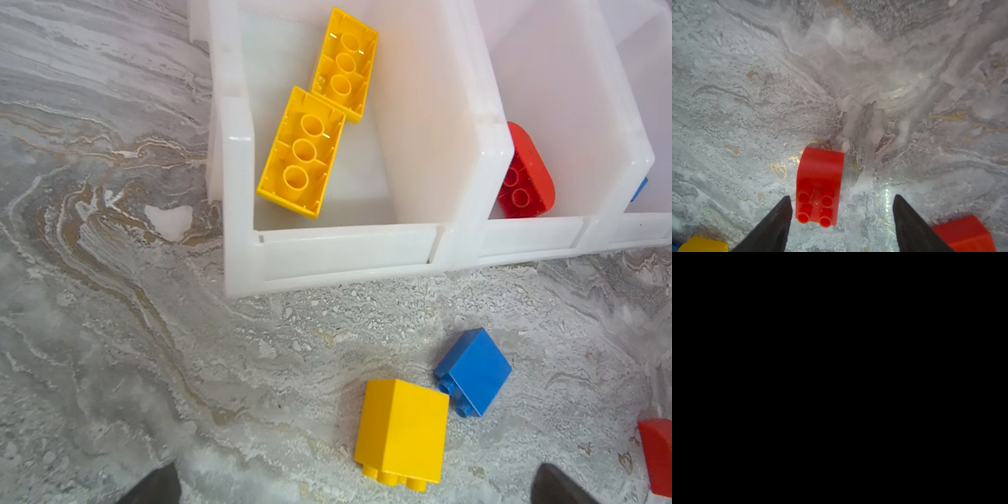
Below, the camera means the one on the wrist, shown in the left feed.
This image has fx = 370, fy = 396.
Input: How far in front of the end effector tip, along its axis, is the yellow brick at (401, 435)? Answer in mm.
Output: Approximately 59 mm.
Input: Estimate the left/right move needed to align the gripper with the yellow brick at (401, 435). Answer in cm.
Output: Right 2.3 cm.
